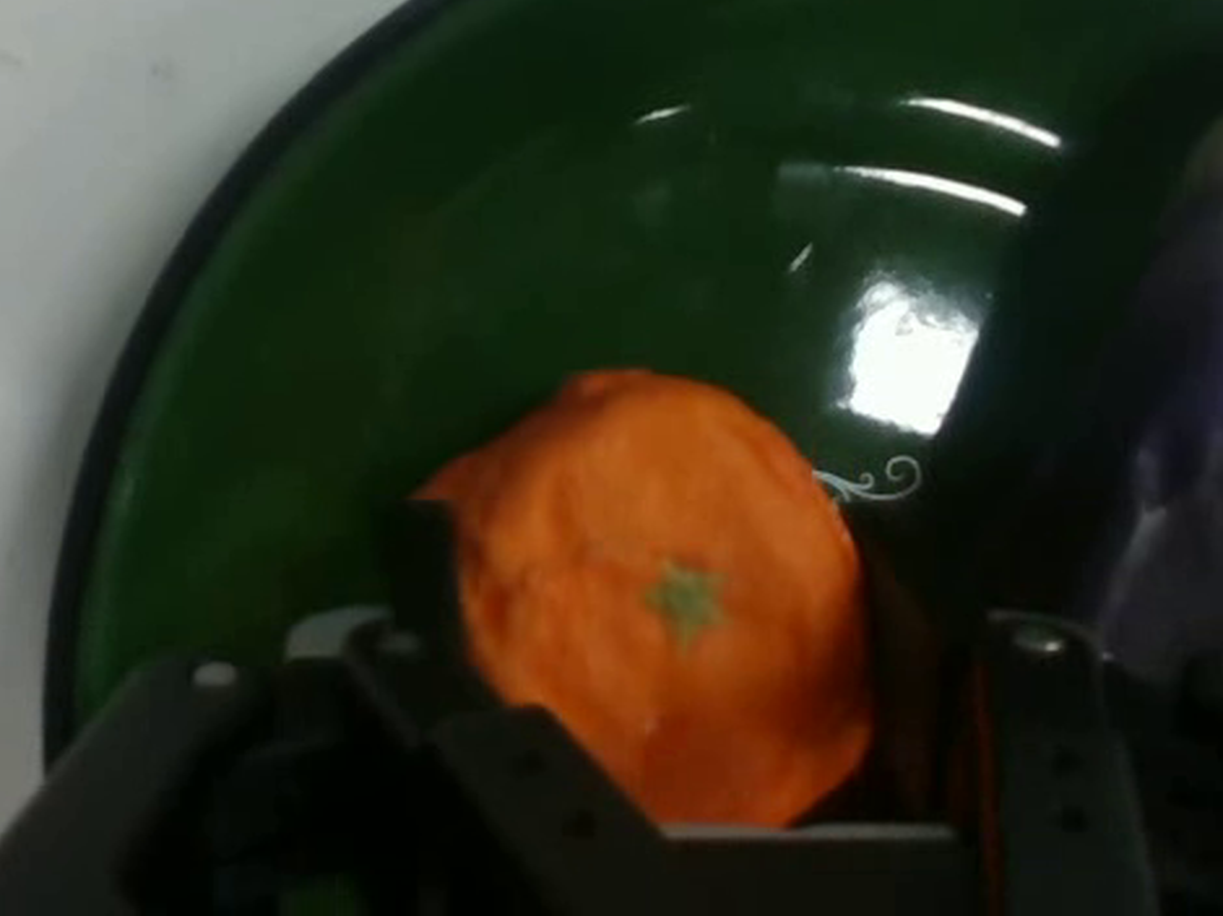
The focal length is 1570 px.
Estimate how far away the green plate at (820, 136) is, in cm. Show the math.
Real span: about 14.7 cm
Edge pixels: (126, 357), (1173, 178)
Apparent span = sqrt((1173 - 126)^2 + (357 - 178)^2) = 1062 px
Distance = focal length * real span / apparent span = 1570 * 14.7 / 1062 = 21.7 cm
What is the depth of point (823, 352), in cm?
23.3
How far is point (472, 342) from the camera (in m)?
0.229
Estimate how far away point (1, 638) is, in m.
0.227
